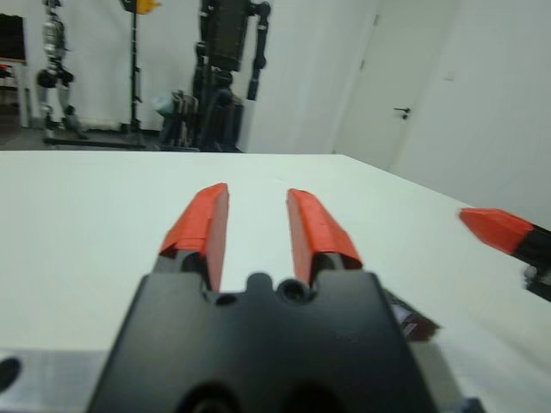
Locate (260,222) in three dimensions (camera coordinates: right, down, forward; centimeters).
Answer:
(0.2, 0.9, 39.0)

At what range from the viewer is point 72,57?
7.395ft

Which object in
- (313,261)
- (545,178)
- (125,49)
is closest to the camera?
(313,261)

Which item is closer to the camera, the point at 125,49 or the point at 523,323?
the point at 523,323

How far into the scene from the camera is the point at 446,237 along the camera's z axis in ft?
1.580

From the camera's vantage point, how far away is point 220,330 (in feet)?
0.170

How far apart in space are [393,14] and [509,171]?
1997mm

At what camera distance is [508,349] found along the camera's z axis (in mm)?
247

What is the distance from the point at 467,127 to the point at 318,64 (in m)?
1.601

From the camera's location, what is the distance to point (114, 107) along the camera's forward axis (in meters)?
2.610

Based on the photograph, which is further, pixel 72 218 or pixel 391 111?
pixel 391 111

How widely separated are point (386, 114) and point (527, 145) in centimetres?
127.4

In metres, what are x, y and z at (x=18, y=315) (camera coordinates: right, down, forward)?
(-0.173, 0.071, 0.182)

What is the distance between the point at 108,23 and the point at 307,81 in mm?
1985

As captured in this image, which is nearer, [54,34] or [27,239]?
[27,239]

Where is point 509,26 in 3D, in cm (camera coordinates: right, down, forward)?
(180.3, -137.2, 175.4)

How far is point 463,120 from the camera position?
2.112 m

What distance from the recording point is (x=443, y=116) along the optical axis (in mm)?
2230

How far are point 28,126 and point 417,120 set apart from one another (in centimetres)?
375.1

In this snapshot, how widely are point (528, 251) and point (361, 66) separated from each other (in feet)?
11.424

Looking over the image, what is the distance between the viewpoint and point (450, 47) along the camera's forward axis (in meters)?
2.136

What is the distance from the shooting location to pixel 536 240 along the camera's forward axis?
209 millimetres

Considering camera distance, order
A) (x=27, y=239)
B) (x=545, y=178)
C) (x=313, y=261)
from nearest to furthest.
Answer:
(x=313, y=261), (x=27, y=239), (x=545, y=178)
